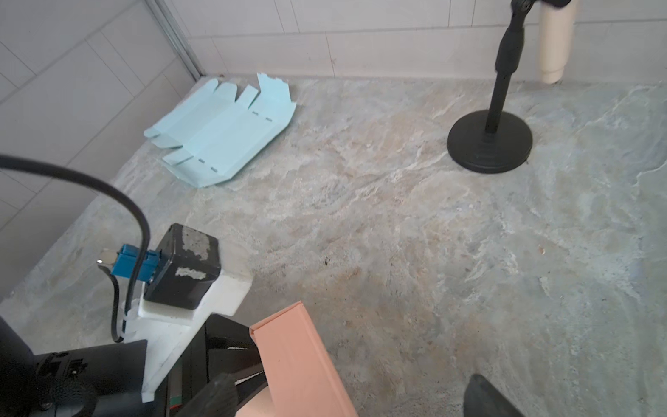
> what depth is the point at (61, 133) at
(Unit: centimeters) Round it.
59 cm, roughly.
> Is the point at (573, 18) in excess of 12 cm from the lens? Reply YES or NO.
YES
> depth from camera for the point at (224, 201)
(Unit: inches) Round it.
Roughly 20 in.
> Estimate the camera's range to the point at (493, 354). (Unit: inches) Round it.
About 11 in.
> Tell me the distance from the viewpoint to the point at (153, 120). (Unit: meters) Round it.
Looks like 0.74 m.
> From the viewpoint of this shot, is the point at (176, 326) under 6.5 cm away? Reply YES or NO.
NO
